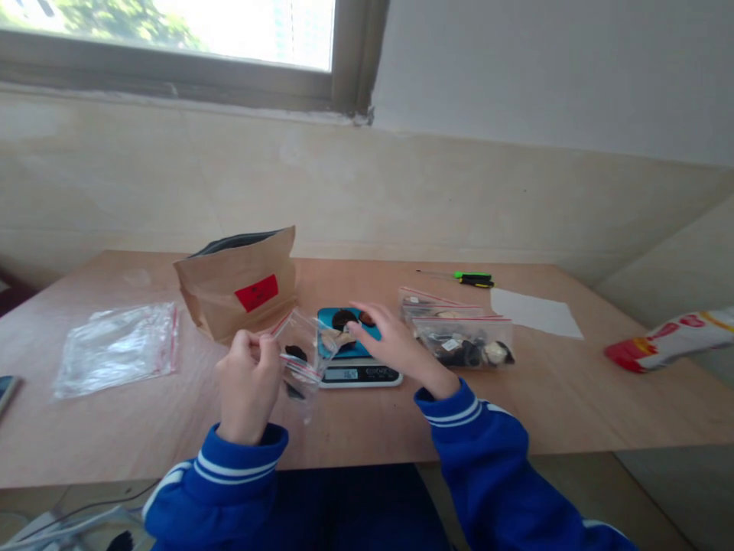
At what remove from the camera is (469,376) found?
1.277ft

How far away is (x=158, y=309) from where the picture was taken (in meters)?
0.41

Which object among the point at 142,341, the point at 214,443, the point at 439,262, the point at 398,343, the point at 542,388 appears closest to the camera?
the point at 214,443

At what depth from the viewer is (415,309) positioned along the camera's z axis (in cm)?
47.3

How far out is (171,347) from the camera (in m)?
0.36

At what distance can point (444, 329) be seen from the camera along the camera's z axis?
0.43m

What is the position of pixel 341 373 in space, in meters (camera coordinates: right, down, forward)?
(-0.038, 0.196, 0.362)

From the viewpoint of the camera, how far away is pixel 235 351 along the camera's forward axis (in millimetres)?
235

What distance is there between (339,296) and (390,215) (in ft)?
0.88

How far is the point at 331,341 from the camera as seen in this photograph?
1.215 feet

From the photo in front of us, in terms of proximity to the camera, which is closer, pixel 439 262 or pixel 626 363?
pixel 626 363

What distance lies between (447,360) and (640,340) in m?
0.33

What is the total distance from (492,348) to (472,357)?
3.8 cm

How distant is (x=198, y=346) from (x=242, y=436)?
0.25 metres

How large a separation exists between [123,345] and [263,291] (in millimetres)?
238

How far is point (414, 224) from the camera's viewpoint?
1.932 feet

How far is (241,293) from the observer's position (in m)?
0.33

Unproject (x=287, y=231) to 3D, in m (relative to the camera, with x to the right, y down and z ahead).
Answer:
(-0.118, -0.085, 0.352)

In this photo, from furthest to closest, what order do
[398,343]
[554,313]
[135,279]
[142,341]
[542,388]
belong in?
[554,313], [135,279], [542,388], [142,341], [398,343]

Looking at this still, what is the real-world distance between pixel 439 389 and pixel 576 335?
431 mm

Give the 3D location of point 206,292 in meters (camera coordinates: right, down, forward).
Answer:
(-0.209, 0.030, 0.304)

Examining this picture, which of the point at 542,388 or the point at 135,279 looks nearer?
the point at 542,388

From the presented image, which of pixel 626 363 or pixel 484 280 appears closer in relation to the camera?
pixel 626 363
